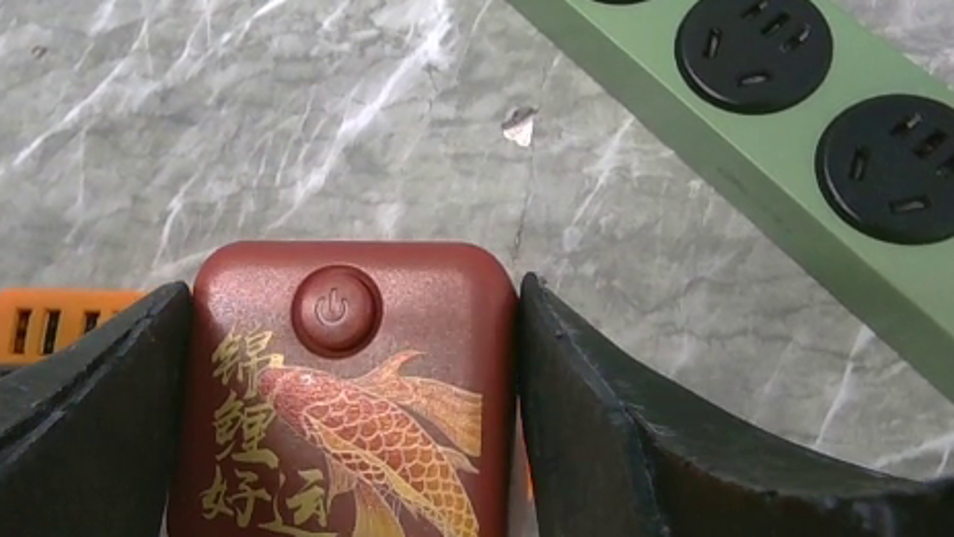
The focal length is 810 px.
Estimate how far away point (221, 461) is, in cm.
12.9
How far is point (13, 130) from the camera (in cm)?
28.7
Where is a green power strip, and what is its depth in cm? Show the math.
Location: (891, 194)
Edges: (721, 195), (866, 32)
Span in the image = √((866 − 721)² + (195 − 32)²) = 218 px
Real span ≈ 5.2 cm
Depth = focal length × real span / span in the image = 810 × 5.2 / 218 = 19.3 cm
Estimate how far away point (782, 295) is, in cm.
21.1
